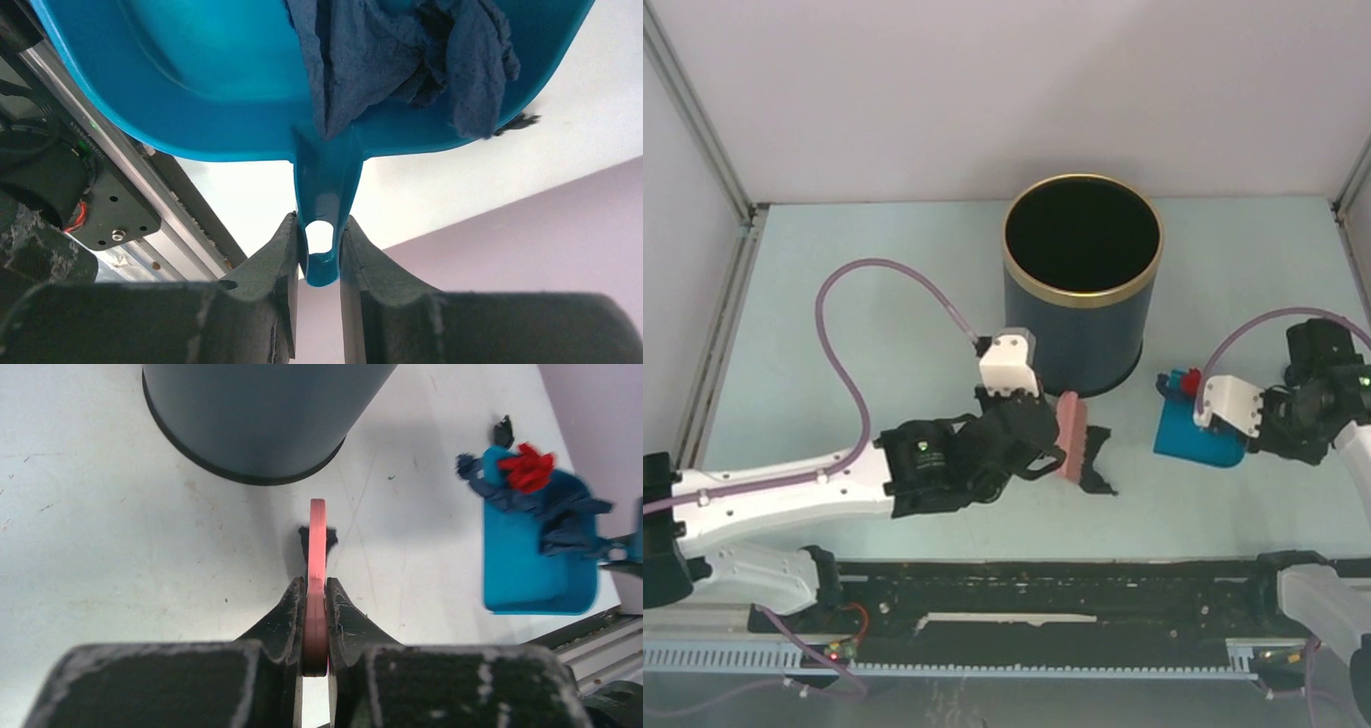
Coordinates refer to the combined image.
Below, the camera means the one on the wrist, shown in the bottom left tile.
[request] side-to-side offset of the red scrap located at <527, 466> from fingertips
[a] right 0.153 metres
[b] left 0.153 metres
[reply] a
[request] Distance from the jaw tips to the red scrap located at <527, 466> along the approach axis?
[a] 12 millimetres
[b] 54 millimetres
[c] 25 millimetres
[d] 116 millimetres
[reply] d
